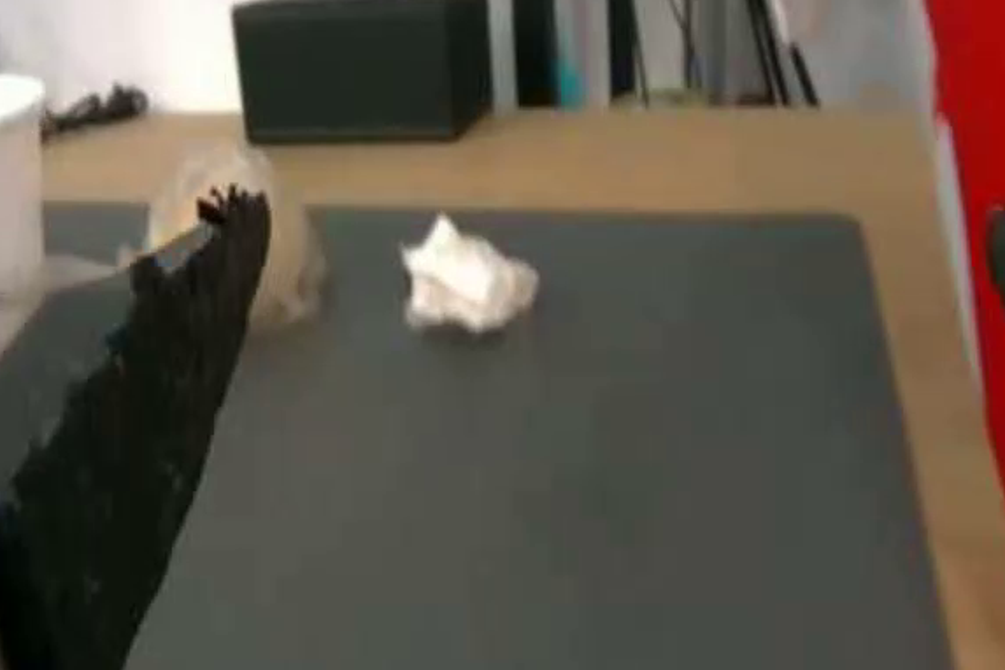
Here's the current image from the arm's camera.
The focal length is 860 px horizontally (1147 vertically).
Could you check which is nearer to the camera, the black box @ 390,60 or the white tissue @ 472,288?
white tissue

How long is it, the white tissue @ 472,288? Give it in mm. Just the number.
67

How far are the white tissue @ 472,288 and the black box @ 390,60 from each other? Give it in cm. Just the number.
33.0

